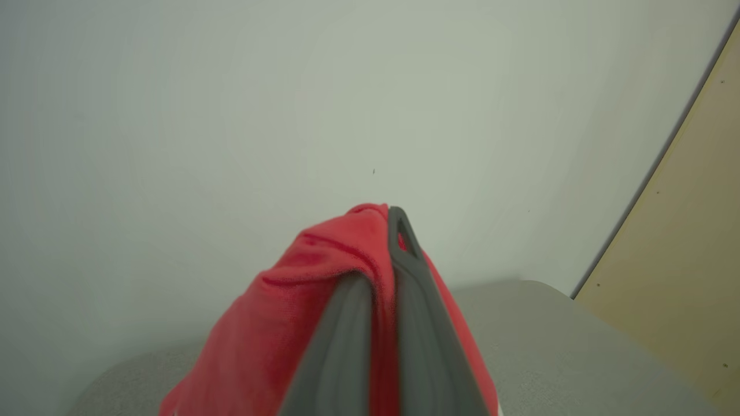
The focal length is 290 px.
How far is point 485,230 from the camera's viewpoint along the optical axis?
666 millimetres

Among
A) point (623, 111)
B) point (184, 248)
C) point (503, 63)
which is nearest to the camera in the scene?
point (184, 248)

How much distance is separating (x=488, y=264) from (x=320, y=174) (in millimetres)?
562

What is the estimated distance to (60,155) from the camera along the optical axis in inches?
10.24

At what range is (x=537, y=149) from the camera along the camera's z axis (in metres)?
0.595

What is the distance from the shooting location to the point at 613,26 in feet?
1.742

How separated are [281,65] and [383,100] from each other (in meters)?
0.133

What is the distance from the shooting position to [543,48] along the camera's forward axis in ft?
1.541

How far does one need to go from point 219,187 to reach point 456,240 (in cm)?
48.3

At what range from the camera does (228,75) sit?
0.941 ft

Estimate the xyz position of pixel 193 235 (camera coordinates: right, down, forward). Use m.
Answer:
(-0.226, 0.037, 0.366)

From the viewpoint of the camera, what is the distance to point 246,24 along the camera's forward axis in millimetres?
270

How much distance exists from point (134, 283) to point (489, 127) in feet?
1.896

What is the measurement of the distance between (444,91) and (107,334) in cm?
58.7

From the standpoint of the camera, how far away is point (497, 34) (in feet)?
1.304

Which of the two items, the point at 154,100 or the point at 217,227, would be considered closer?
the point at 154,100

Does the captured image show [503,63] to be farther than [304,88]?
Yes

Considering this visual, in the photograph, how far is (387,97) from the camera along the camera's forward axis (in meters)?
0.375

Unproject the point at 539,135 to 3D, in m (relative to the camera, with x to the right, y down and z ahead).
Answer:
(0.348, -0.145, 0.575)

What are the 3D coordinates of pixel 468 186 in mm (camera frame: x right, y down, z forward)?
(190, -38, 541)

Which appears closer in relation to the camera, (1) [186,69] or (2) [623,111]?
(1) [186,69]

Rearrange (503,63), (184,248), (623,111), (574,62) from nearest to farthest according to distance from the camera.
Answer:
1. (184,248)
2. (503,63)
3. (574,62)
4. (623,111)

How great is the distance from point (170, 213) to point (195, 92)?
0.149 m
